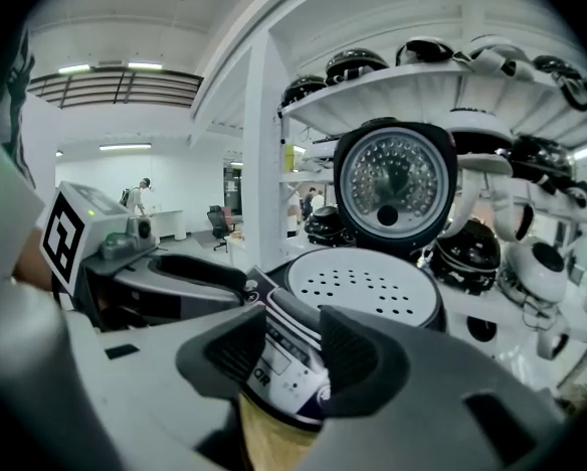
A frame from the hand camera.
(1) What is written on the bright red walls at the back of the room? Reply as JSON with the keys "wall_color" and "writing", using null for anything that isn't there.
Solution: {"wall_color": "white", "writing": null}
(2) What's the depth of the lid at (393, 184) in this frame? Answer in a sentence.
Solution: Its depth is about 0.28 m.
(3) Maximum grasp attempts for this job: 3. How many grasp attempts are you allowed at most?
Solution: 3 attempts
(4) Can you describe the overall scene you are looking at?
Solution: I'm in a bright, white-walled indoor space, with my gripper's dark-tipped fingers in the foreground around a dark handle-like item with a label. Beyond them is a round appliance with its lid raised and a round plate full of holes, beside white shelves packed with black and white kitchen appliances. In the background on the left, a person stands near a table and there is an office chair.
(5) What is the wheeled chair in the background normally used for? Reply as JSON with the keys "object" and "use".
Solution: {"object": "office chair", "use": "sitting on, usually while working at a desk"}
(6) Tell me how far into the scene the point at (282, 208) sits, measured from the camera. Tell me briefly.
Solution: Looks like 1.01 m.
